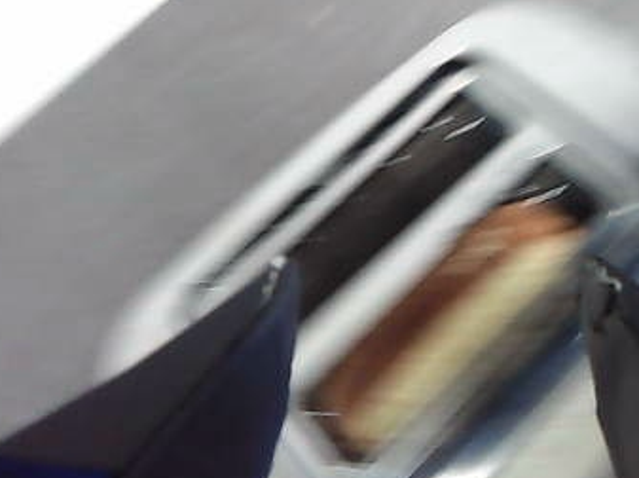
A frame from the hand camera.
### Is my end effector aligned on the toaster seen at (446, 264) inside 4 centimeters?
nope

### How far back from the lens is the toaster seen at (446, 264)?
27.4 centimeters

### distance from camera to the bread seen at (456, 312)?
26.9 centimeters

### Compute the x-y correction (gripper frame, no approach) needed to point the gripper at the bread seen at (456, 312).
0.5 centimeters right, then 8.1 centimeters down

